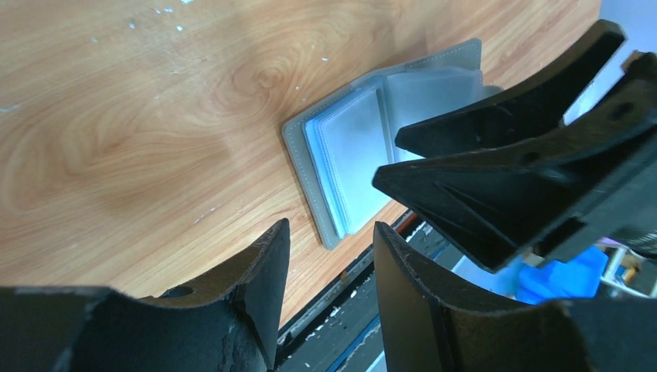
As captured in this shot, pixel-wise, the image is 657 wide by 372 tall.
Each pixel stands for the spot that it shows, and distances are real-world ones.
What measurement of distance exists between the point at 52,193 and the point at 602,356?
0.557 feet

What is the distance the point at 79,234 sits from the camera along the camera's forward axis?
142 millimetres

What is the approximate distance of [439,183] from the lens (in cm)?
16.6

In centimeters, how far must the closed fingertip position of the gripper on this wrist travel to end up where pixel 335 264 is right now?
12.6

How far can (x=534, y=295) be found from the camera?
2.201ft

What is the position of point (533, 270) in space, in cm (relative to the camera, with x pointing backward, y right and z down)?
(-67.1, 40.2, 16.3)

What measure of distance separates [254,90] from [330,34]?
0.058 m

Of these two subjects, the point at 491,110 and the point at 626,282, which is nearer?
the point at 491,110

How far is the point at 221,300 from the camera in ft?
0.211

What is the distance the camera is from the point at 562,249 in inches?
6.06

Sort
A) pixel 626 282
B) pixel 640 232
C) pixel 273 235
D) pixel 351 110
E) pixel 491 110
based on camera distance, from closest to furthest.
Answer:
pixel 273 235, pixel 640 232, pixel 491 110, pixel 351 110, pixel 626 282

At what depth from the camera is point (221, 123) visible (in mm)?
168

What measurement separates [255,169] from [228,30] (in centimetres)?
7.2

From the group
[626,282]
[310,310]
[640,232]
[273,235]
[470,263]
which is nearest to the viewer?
[273,235]

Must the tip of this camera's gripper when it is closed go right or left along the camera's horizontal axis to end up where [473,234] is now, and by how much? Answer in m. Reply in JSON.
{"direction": "right", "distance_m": 0.075}

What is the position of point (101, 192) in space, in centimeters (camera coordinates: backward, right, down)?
(-14.2, -10.0, 0.1)

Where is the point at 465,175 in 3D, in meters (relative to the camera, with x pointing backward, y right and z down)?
(-0.156, 0.061, -0.006)

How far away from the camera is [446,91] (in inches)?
8.50

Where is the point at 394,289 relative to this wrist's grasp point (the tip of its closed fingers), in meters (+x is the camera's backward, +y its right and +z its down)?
(0.050, 0.019, 0.012)

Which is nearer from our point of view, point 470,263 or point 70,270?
point 70,270

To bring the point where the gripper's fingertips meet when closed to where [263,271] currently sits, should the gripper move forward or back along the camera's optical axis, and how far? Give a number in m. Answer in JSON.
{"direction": "back", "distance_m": 0.059}

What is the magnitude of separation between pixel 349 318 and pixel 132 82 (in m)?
0.255

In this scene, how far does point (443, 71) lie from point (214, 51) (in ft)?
0.455

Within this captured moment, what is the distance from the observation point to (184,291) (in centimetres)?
7.3

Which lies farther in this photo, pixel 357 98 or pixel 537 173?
pixel 357 98

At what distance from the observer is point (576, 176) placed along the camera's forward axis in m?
0.129

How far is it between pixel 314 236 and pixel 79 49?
167 mm
